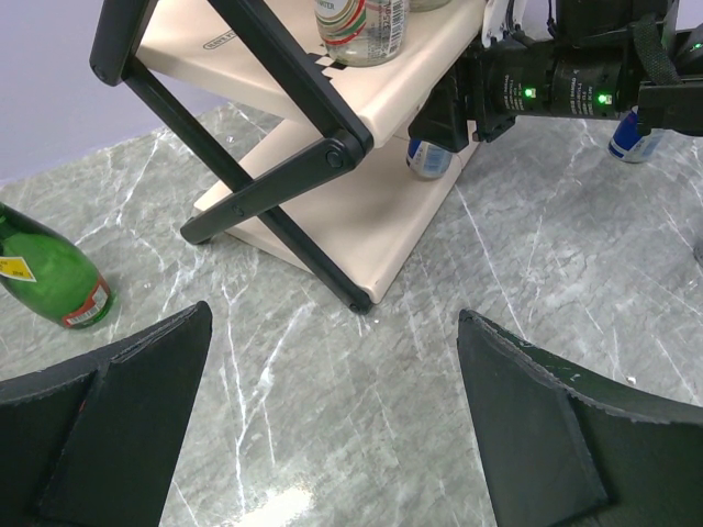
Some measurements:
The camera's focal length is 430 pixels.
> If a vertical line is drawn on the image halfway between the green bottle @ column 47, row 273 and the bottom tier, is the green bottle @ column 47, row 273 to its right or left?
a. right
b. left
b.
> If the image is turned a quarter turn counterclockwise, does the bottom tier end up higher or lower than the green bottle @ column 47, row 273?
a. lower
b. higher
b.
